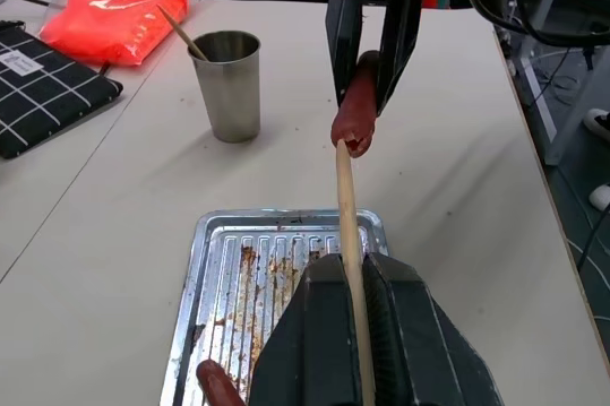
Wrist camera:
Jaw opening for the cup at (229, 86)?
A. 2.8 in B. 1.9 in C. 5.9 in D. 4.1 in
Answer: B
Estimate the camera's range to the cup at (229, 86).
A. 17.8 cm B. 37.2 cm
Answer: B
